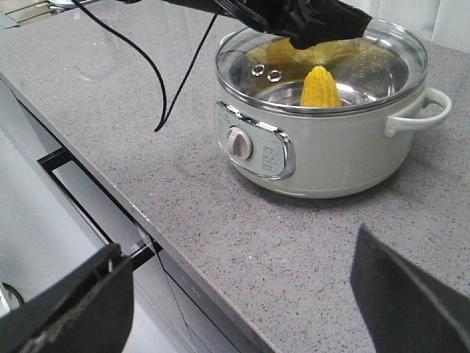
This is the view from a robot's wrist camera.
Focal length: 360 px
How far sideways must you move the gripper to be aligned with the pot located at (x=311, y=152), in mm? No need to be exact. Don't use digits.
right: seventy-four millimetres
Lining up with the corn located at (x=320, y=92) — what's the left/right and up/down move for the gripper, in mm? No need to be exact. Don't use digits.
right: one hundred two millimetres and up: two millimetres
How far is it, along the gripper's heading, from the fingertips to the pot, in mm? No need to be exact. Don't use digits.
two hundred fifty millimetres
